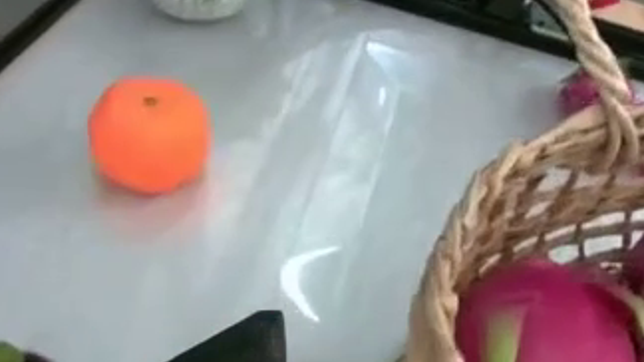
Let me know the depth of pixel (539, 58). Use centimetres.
About 63.6 cm.

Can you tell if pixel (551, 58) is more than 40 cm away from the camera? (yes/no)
Yes.

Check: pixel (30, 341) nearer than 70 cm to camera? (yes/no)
Yes.

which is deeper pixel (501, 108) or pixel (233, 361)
Pixel (501, 108).

